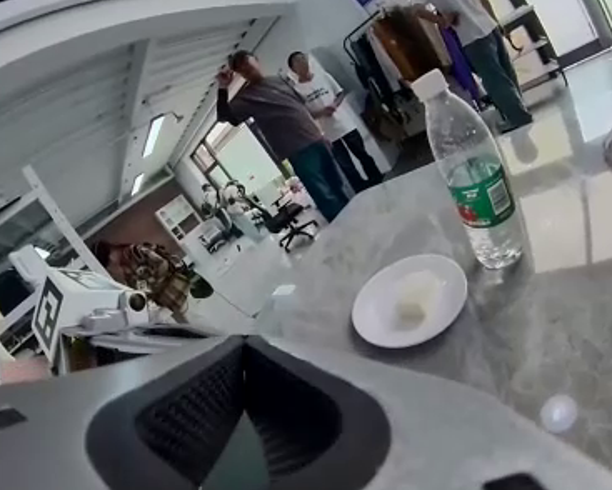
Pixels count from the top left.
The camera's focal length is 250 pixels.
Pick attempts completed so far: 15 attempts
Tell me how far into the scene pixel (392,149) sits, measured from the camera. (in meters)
3.04 m

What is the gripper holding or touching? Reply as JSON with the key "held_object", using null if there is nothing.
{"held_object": null}

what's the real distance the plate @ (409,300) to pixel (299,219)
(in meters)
3.81 m

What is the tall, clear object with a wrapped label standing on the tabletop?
A plastic bottle

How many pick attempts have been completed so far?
So far, 15 pick attempts have been completed.

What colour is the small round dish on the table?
White

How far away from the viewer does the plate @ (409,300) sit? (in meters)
0.35 m

